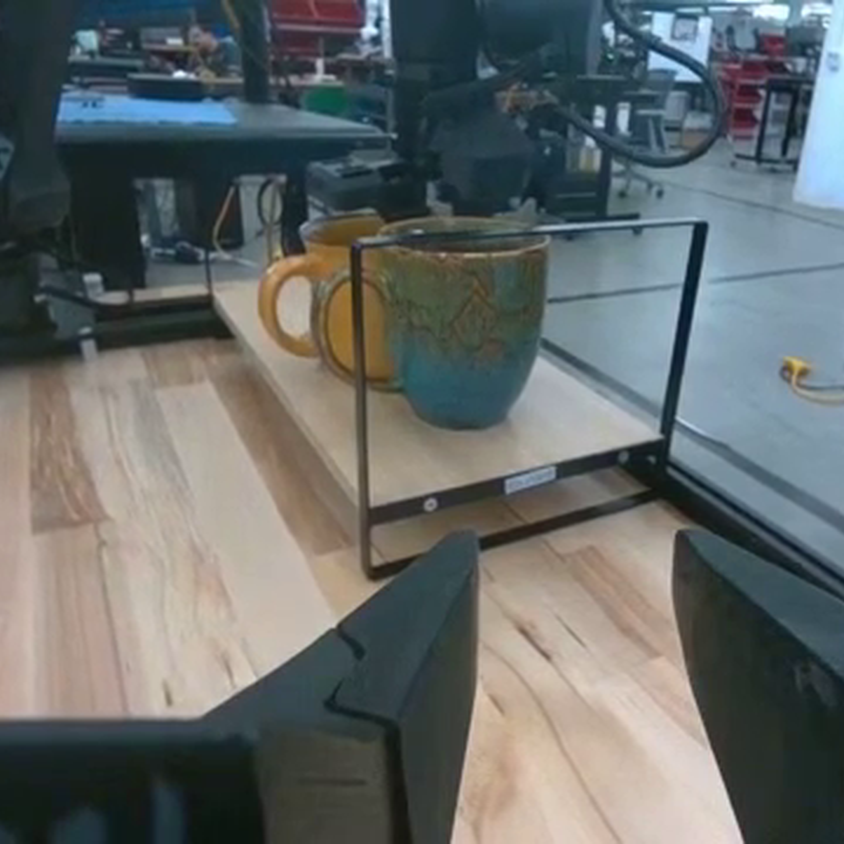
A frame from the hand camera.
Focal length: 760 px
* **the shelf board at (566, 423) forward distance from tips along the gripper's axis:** 37.2cm
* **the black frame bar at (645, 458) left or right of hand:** right
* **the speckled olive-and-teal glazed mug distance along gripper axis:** 32.7cm
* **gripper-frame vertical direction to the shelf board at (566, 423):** down
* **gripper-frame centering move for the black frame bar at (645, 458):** 8.0cm right, then 13.6cm down
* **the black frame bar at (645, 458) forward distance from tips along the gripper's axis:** 35.6cm
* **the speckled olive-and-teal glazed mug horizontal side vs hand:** left
